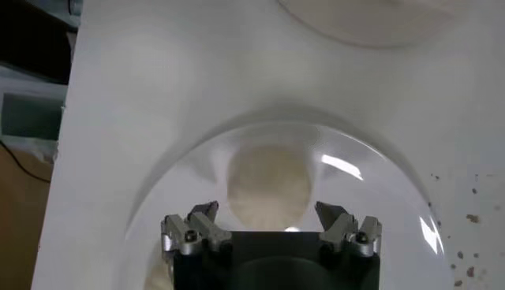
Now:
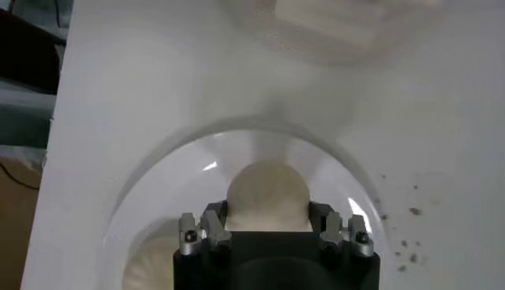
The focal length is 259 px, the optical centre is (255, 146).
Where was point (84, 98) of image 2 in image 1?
[98, 82]
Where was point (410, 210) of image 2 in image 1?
[468, 216]
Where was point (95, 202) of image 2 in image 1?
[109, 200]
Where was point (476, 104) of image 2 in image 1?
out of view
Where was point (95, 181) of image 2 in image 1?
[110, 176]
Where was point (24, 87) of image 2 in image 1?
[35, 77]
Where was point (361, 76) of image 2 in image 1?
[412, 60]
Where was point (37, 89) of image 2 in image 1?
[48, 79]
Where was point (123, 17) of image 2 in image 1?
out of view
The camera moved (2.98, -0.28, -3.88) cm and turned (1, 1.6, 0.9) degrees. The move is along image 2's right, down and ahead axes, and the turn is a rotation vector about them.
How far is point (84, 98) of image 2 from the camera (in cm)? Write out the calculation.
Same point in image 1: (98, 82)
Lens distortion: small
With the camera's turn undone = (98, 82) rotated by (-1, -1.6, -0.9) degrees = (88, 88)
Disparity in y = 88 − 98 = -10 px
Pixels from centre = 88 − 146 = -58 px
Depth = (focal length × move down − pixels from centre × move ahead) ÷ disparity = (259 × (-0.28) − (-58) × (-3.88)) ÷ (-10) = (-72.52 − 225.04) ÷ (-10) = -297.56 ÷ (-10) = 29.8 cm
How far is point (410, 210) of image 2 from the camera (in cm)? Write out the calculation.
Same point in image 1: (468, 216)
Lens distortion: small
With the camera's turn undone = (468, 216) rotated by (-1, -1.6, -0.9) degrees = (458, 216)
Disparity in x = 458 − 410 = 48 px
Pixels from centre = 458 − 255 = 203 px
Depth = (focal length × move right − pixels from centre × move ahead) ÷ disparity = (259 × 2.98 − 203 × (-3.88)) ÷ 48 = (771.82 − (-787.64)) ÷ 48 = 1559.46 ÷ 48 = 32.5 cm
